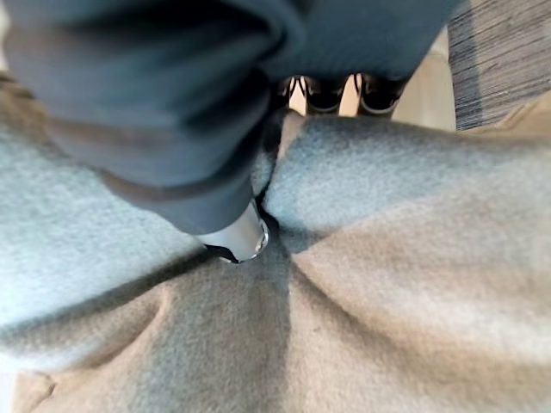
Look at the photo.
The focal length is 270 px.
Can you tell me which is farther away, the point at (363, 100) or the point at (108, 167)?
Answer: That would be the point at (363, 100).
What is the depth value of the point at (498, 171)? Round it.
Answer: Looks like 9 cm.
If I'm looking through this camera, how far away is the point at (364, 157)? Round it.
Answer: The camera is 8 cm from the point at (364, 157).
For the log: distance between the point at (108, 167) and the point at (27, 298)? Round it.
Answer: Approximately 6 cm.
Is the point at (288, 256) more in the foreground than the point at (27, 14)? Yes or no?
Answer: No.
